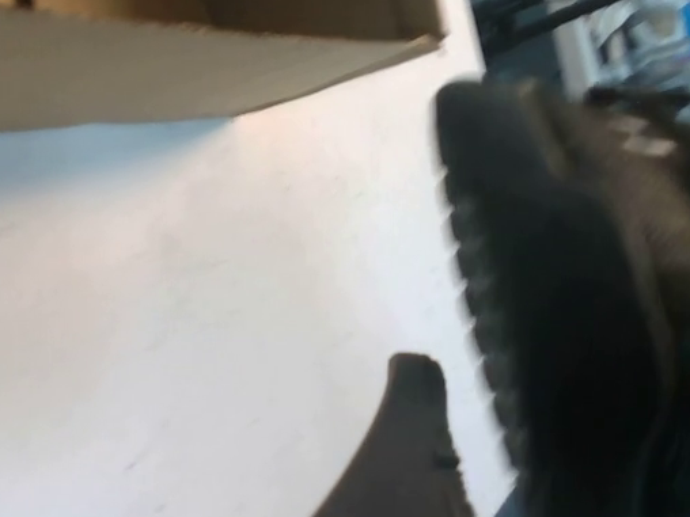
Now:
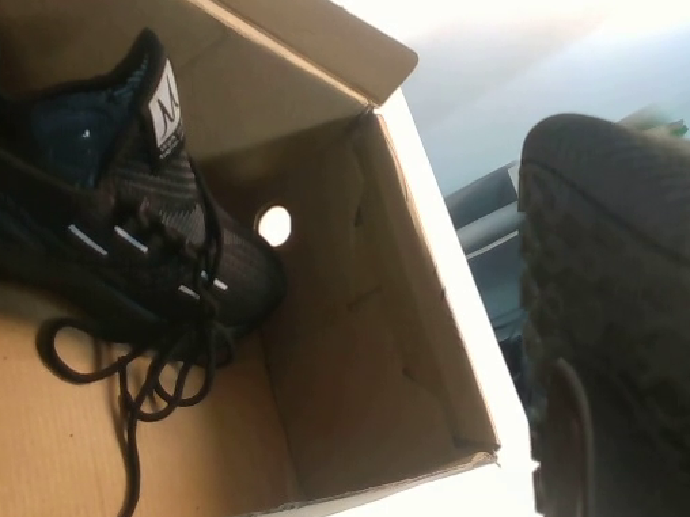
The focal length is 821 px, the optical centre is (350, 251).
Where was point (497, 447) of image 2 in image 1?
[444, 35]
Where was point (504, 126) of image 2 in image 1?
out of view
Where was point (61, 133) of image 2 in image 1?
out of view
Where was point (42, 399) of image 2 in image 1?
out of view
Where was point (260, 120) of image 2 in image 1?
out of view
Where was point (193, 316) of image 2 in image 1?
out of view
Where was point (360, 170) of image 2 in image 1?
out of view
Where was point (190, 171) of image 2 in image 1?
out of view
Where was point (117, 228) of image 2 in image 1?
out of view
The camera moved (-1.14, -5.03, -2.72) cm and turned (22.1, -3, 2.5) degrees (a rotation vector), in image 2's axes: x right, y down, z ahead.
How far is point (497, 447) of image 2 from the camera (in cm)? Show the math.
In image 1: (444, 35)
Lens distortion: small
Without the rotation = (444, 35) rotated by (-22.1, 3, -2.5) degrees = (483, 352)
Parallax in y = 352 − 447 = -95 px
Pixels from centre = 352 − 251 = 101 px
Depth = (focal length × move down − pixels from centre × move ahead) ÷ parallax = (821 × (-5.03) − 101 × (-2.72)) ÷ (-95) = (-4129.63 − (-274.72)) ÷ (-95) = -3854.91 ÷ (-95) = 40.6 cm
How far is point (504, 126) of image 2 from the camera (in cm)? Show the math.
In image 1: out of view, so can't triangulate
Estimated depth ≈ 119.4 cm
